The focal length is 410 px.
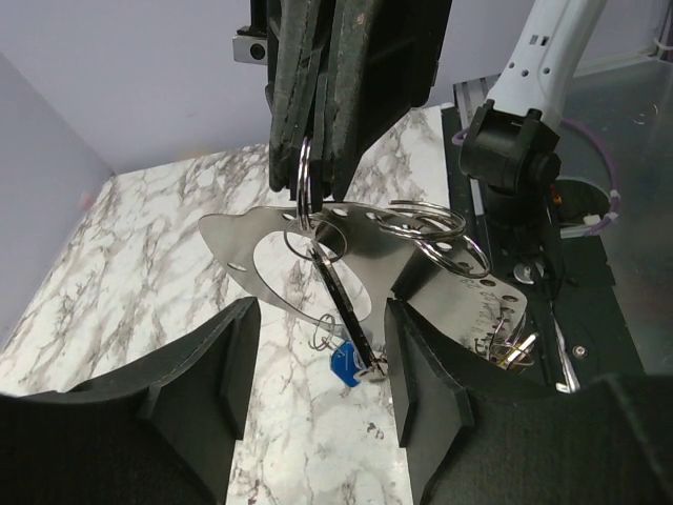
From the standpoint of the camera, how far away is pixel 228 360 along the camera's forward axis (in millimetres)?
109

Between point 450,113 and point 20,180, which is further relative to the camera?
point 20,180

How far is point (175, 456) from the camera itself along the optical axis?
0.07 meters

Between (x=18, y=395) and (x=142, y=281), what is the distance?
0.734ft

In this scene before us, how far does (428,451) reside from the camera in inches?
3.32

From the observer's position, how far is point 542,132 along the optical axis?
37.7 cm

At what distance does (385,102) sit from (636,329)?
1.232 ft

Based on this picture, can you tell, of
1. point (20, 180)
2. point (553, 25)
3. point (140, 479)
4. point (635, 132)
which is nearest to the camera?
point (140, 479)

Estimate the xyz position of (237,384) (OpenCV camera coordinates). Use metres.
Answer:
(-0.029, 0.036, 0.116)

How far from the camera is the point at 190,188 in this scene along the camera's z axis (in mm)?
762

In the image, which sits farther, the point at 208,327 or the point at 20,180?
the point at 20,180

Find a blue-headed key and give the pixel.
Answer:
[345, 364]

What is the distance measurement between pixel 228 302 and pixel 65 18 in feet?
1.78

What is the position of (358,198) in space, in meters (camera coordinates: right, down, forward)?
(0.027, -0.087, 0.610)

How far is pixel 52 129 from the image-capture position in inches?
30.83

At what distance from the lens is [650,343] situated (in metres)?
0.37

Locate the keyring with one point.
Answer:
[304,195]

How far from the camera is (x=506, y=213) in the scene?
0.47 metres

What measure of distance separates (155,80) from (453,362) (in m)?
0.81
